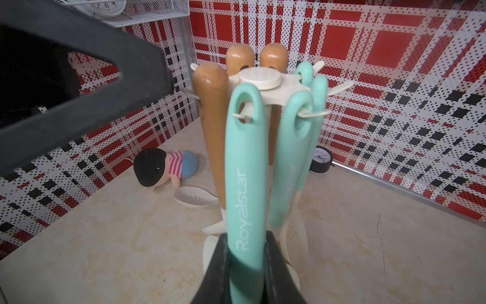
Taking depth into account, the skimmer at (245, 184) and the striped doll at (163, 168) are 495 millimetres apart.
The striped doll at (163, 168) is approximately 90 millimetres in width.
